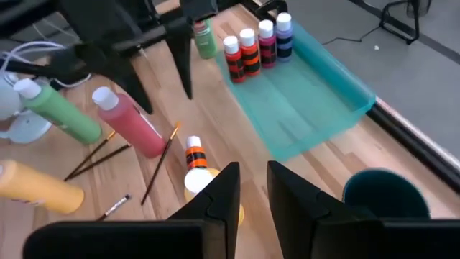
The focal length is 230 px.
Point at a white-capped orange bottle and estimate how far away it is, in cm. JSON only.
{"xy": [29, 186], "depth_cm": 33.2}
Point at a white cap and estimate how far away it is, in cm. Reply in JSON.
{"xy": [104, 96], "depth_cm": 32.6}
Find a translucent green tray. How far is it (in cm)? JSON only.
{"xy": [305, 100], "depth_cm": 45.4}
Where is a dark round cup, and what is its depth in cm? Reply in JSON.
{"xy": [379, 191], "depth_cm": 28.8}
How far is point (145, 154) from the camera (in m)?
0.434
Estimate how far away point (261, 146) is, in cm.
42.1
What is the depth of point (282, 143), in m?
0.416
